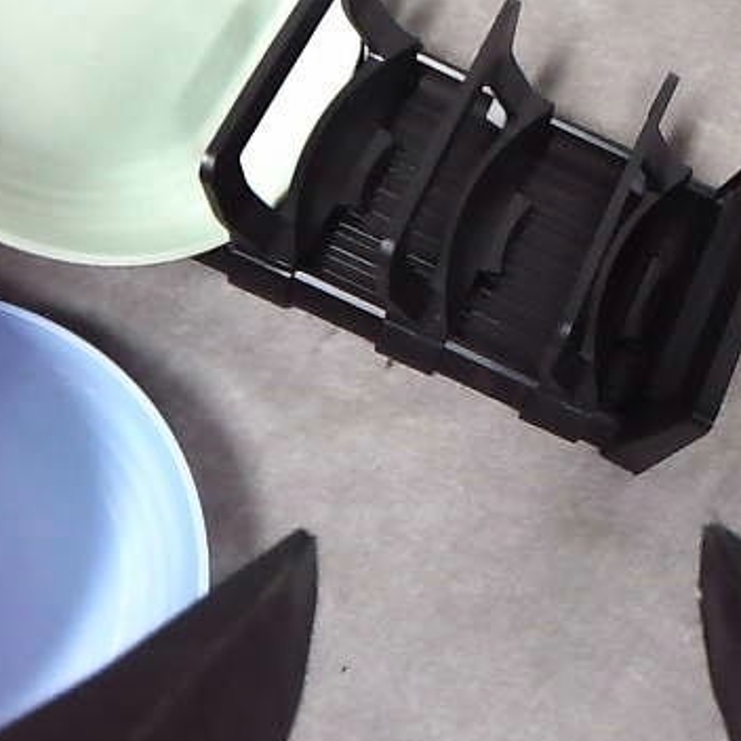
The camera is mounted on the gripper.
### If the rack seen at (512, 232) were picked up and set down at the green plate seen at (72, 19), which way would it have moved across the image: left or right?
Left

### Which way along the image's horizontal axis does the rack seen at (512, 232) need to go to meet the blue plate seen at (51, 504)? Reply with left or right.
Left

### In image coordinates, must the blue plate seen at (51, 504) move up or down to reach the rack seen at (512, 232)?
Up

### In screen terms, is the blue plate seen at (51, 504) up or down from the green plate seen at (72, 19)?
Down

